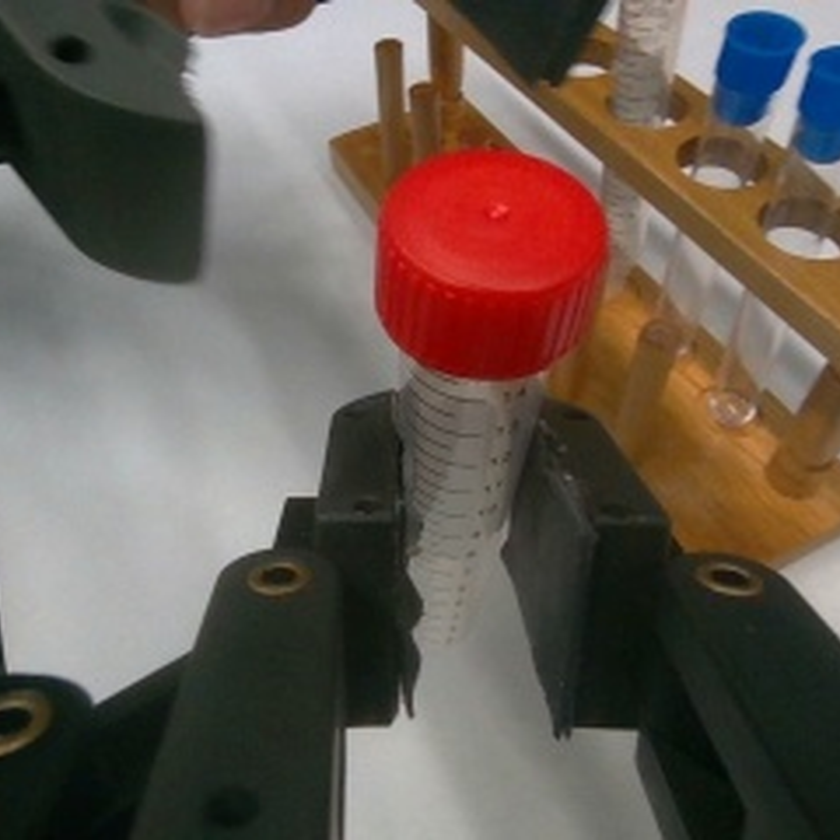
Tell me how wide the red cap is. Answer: 1.6 cm
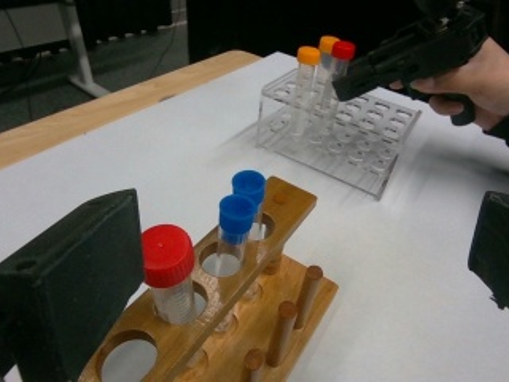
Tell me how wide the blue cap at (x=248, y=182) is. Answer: 1.5 cm
